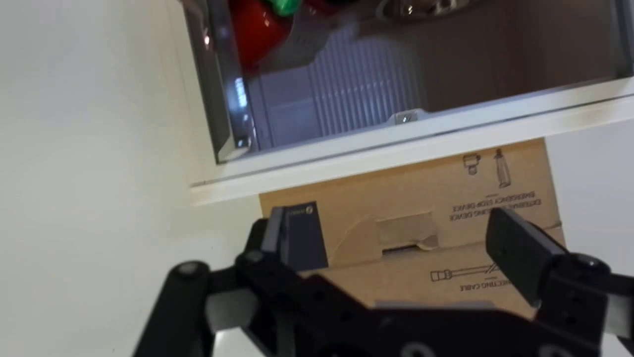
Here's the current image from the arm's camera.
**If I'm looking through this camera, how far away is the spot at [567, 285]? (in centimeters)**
9.7

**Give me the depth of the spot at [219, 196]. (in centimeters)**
37.0

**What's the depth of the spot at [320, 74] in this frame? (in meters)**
0.643

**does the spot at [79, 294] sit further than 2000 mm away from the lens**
No.

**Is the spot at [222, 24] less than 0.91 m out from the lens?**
Yes.

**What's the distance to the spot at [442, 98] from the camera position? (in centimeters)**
61.9

